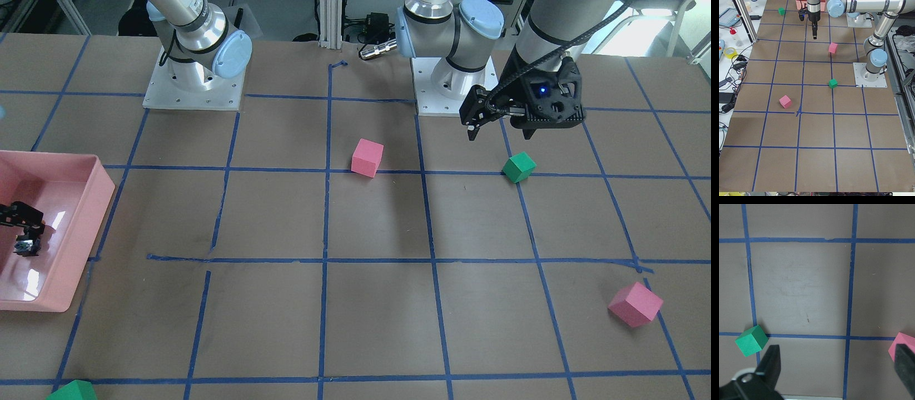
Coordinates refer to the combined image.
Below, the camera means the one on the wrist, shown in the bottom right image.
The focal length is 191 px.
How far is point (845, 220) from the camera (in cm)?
41.0
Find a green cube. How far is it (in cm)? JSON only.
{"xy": [751, 340], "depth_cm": 44.5}
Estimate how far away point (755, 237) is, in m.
0.428
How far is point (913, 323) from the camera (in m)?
0.471
